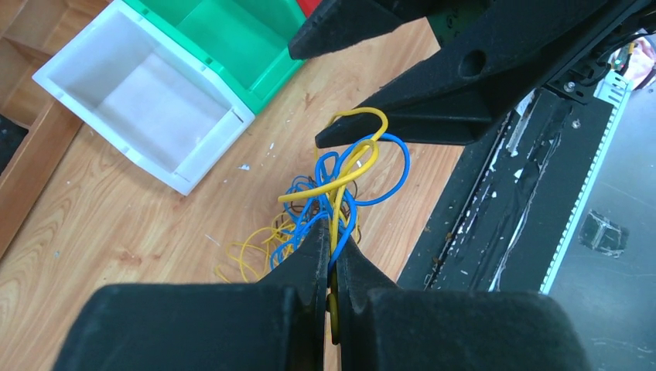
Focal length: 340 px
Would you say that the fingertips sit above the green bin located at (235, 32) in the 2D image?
No.
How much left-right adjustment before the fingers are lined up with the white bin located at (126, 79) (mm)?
Left by 265 mm.
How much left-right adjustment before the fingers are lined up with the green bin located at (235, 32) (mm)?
Left by 135 mm.
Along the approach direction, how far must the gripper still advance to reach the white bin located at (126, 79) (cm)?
28.5 cm.
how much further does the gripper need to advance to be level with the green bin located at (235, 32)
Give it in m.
0.351 m.
